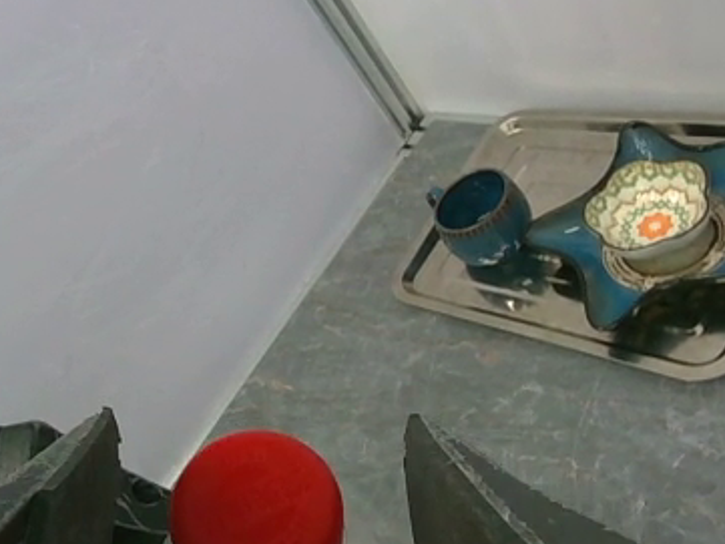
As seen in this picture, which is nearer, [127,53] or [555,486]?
[555,486]

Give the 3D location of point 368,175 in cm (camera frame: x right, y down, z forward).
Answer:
(0.5, -12.2, 102.3)

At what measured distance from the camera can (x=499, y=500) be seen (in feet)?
0.330

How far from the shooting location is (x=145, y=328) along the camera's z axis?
0.850 metres

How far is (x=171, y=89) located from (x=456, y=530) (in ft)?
2.547

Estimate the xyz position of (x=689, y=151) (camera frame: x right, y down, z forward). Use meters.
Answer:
(0.271, -0.099, 0.696)

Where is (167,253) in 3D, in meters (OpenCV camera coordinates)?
(-0.215, -0.020, 0.851)

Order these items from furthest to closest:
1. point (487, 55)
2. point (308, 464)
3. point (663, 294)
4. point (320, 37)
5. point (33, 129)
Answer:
point (320, 37)
point (487, 55)
point (33, 129)
point (663, 294)
point (308, 464)

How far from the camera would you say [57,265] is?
0.768 meters

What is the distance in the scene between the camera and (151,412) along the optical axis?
0.875m

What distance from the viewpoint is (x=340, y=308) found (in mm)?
864

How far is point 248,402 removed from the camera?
845 millimetres

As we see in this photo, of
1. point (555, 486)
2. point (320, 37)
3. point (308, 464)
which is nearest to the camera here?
point (308, 464)

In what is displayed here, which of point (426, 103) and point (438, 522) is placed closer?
point (438, 522)

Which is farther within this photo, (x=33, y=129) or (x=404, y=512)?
(x=33, y=129)

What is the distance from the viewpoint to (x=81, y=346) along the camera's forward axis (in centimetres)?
80.1

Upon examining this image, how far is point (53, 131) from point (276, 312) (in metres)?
0.322

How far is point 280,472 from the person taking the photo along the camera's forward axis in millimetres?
139

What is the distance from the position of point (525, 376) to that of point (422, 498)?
577mm

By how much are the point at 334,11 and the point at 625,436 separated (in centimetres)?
57.1

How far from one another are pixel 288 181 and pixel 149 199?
0.185 metres

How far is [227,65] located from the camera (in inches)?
33.83

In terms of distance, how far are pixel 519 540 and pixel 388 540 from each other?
1.967 feet
